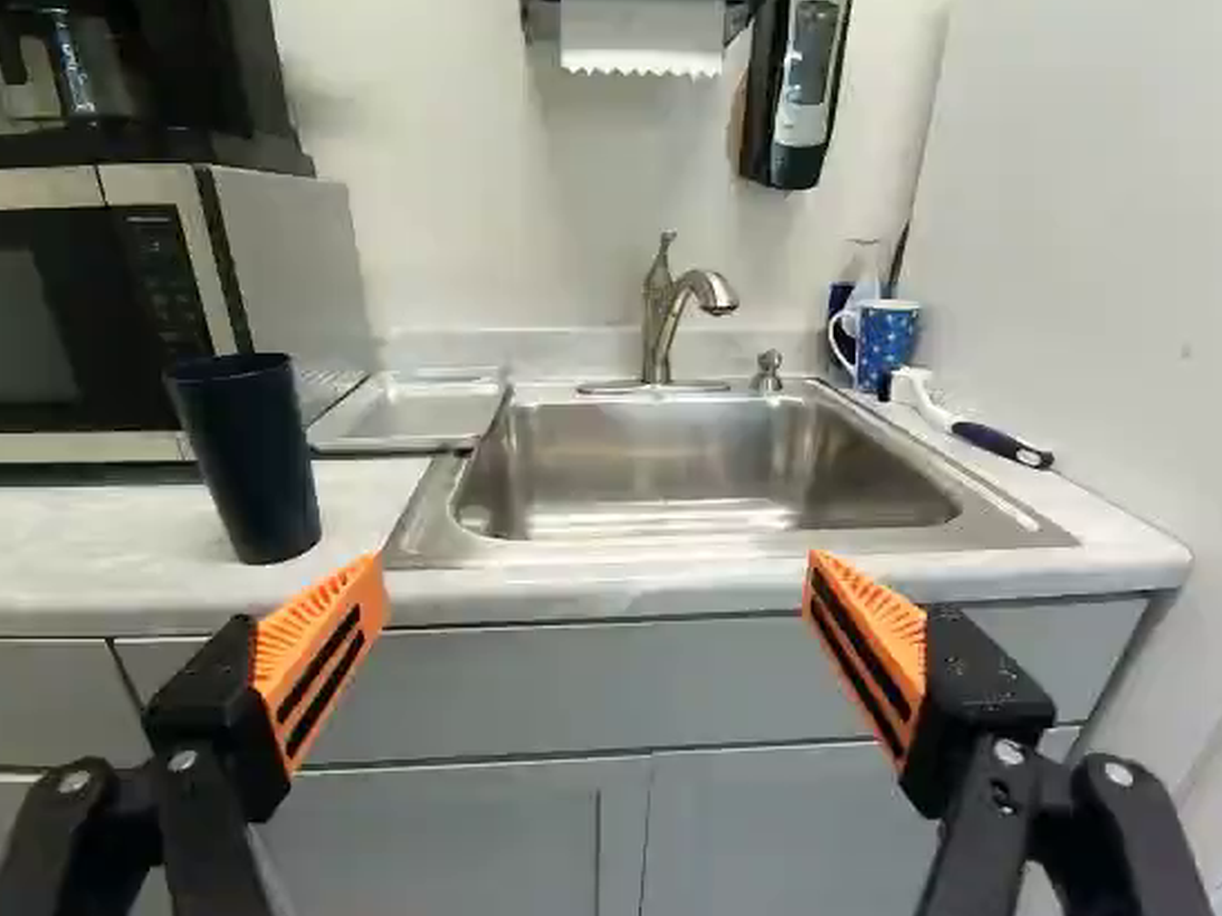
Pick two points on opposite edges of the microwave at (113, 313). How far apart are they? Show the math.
Actual span ≈ 30.1 cm
Edge pixels: (112, 166), (115, 461)
Span in pixels = √((115 − 112)² + (461 − 166)²) = 295 px
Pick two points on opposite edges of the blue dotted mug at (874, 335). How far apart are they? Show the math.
Actual span ≈ 14.5 cm
Edge pixels: (874, 300), (874, 392)
Span in pixels = 392 − 300 = 92 px
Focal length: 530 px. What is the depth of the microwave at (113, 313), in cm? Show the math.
Distance from the camera = focal length × actual span ÷ span in pixels = 530 × 30.1 ÷ 295 = 54.1 cm
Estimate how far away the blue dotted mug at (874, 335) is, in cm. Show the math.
Distance from the camera = focal length × actual span ÷ span in pixels = 530 × 14.5 ÷ 92 = 83.5 cm
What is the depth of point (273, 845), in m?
0.54
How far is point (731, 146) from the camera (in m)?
0.87
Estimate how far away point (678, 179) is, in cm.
88.6
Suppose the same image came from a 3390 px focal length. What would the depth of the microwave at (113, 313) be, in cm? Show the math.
Distance from the camera = focal length × actual span ÷ span in pixels = 3390 × 30.1 ÷ 295 = 345.9 cm
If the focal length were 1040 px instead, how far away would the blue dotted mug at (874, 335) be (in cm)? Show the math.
Distance from the camera = focal length × actual span ÷ span in pixels = 1040 × 14.5 ÷ 92 = 163.9 cm
